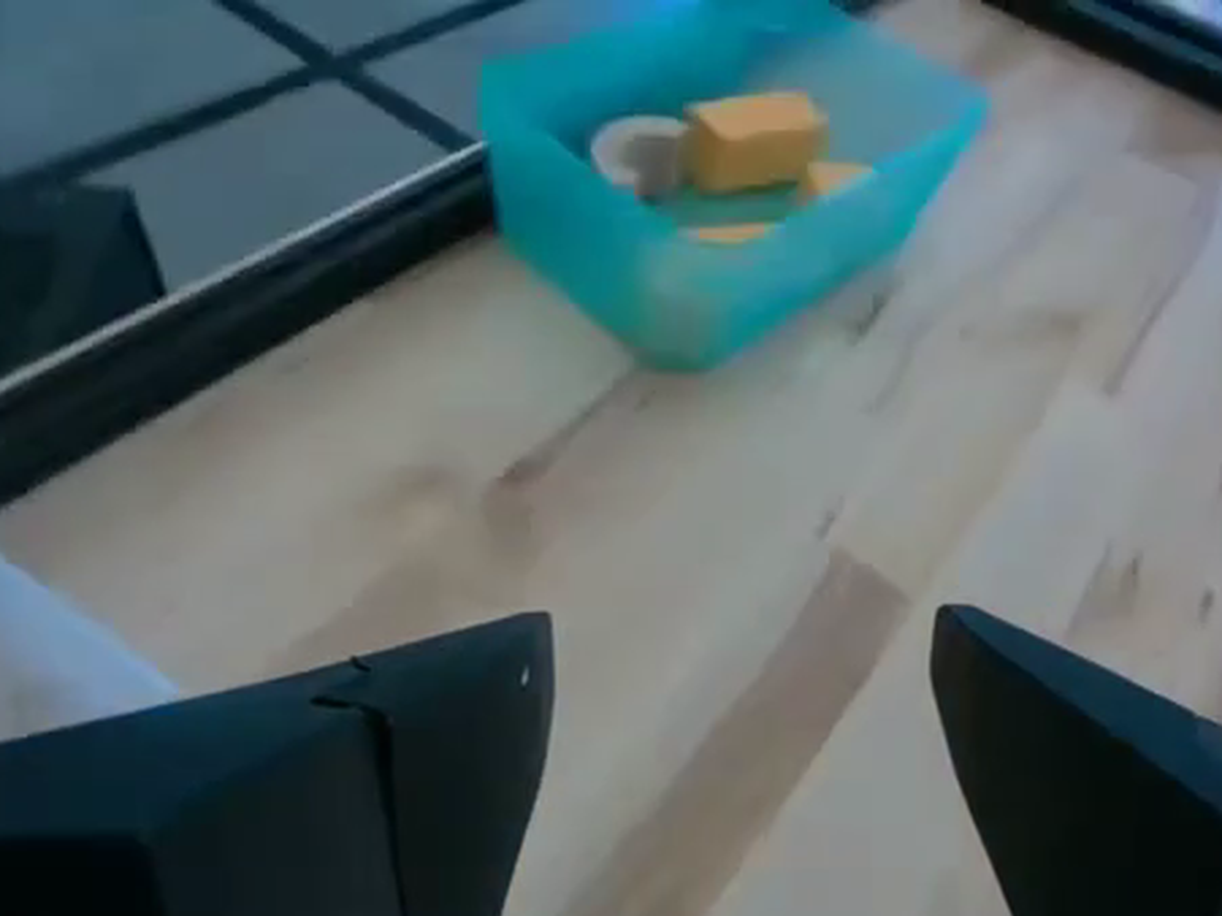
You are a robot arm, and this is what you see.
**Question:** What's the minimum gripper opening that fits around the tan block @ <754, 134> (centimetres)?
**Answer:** Looks like 4 centimetres.

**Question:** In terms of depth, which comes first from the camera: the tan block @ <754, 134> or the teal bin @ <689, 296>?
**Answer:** The teal bin is nearer.

